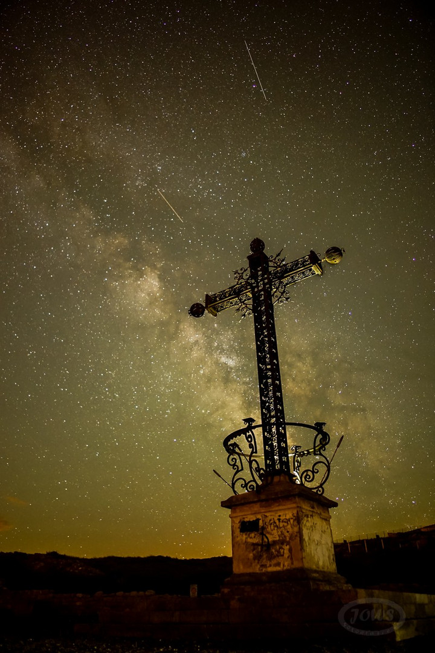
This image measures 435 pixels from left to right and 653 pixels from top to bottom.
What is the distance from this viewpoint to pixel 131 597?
19.8ft

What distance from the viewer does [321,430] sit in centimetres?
696

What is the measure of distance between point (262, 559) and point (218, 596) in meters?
0.81

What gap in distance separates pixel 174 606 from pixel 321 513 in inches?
104

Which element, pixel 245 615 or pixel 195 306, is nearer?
pixel 245 615

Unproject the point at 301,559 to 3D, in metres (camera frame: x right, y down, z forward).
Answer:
(1.18, 3.27, 5.45)

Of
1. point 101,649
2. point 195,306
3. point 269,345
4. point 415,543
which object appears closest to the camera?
point 101,649

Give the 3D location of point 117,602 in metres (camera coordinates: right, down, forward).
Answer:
(-1.59, 4.38, 6.17)

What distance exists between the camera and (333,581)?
5.70m

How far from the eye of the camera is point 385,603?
193 inches

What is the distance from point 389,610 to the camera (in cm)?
487

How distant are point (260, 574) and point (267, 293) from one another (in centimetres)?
544

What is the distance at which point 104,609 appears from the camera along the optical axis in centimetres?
596

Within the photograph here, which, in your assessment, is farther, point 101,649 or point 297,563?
point 297,563

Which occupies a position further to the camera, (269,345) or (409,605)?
(269,345)

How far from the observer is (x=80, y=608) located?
684 cm

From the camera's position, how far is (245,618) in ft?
16.5

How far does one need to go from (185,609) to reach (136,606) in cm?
86

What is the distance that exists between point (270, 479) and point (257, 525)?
75 centimetres

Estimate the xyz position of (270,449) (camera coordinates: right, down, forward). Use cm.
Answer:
(98, 227, 717)

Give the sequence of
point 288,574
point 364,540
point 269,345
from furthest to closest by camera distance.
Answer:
point 364,540, point 269,345, point 288,574

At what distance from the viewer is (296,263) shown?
909 cm

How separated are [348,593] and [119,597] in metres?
3.80
